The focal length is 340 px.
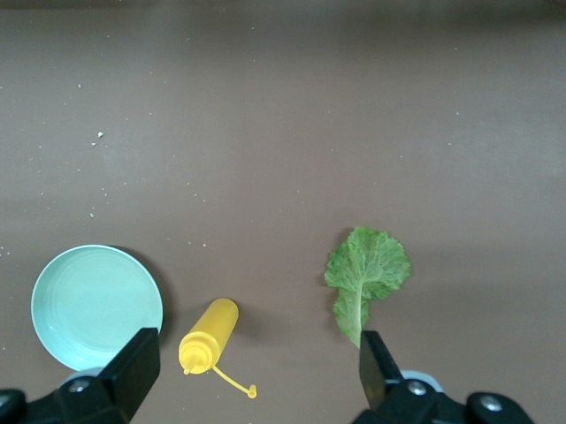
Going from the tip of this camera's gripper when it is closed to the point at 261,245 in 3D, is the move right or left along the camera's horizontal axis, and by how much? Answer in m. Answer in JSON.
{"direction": "left", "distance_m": 0.026}

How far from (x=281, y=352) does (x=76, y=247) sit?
0.345m

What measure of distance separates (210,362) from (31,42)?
52.9 centimetres

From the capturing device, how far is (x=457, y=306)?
520 mm

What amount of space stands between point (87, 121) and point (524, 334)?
740 millimetres

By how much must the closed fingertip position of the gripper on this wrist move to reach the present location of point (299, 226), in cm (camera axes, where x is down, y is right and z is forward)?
(-4.0, 3.2, 35.3)

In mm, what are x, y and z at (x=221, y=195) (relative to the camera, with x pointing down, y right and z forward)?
(-27, -96, 514)

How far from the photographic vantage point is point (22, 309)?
0.535 m

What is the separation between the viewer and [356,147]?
1.659 feet

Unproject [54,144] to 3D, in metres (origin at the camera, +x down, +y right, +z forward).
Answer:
(-0.105, -0.351, 0.514)

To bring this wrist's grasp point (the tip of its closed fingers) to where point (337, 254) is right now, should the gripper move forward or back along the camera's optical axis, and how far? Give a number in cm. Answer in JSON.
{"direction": "forward", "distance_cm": 35.2}

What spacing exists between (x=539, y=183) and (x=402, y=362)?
339 mm

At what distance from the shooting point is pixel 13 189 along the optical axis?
52.1 cm

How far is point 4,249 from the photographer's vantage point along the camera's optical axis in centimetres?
52.8

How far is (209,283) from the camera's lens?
0.525 metres

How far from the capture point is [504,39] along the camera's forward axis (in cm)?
49.1

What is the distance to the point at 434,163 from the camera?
0.505 m

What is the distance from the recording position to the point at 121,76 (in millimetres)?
505

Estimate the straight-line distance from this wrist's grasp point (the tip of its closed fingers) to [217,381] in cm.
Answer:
43.6

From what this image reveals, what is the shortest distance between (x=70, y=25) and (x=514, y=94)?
66.2 cm

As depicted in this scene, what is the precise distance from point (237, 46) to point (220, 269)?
1.094 ft

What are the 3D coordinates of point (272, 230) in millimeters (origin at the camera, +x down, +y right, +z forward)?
(25, -19, 517)
